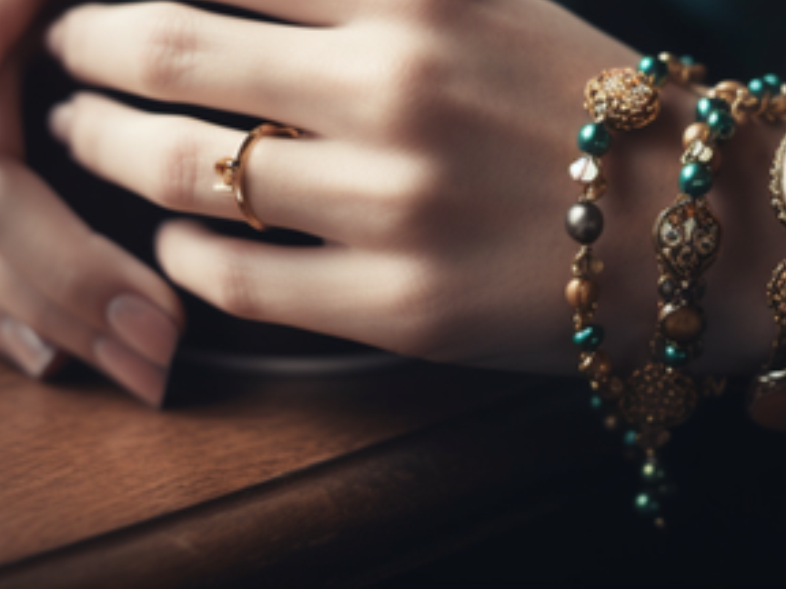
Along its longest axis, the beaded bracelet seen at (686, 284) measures 8.2 centimetres.
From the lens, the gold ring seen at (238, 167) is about 23.9 centimetres away.
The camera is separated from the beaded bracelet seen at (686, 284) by 24.8 centimetres.
